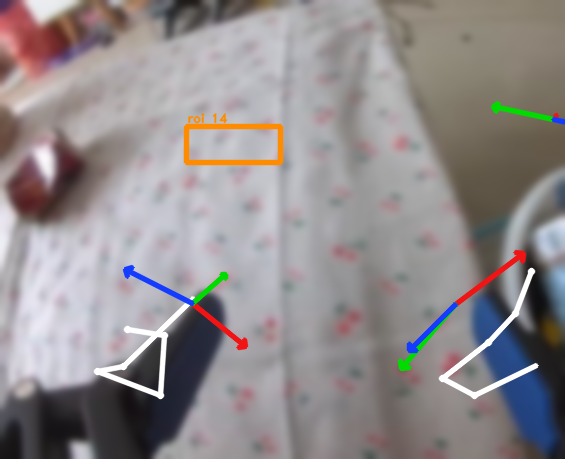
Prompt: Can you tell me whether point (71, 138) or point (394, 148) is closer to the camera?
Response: point (394, 148)

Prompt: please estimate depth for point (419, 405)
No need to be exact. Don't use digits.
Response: seventeen centimetres

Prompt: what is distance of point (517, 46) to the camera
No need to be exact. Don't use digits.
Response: sixty-five centimetres

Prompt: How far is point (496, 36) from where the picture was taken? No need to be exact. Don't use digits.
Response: sixty-seven centimetres

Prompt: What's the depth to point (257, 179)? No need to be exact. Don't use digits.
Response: twenty-six centimetres

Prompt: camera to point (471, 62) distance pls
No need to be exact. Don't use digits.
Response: sixty-six centimetres

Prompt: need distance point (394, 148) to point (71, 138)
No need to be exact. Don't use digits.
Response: thirty-four centimetres

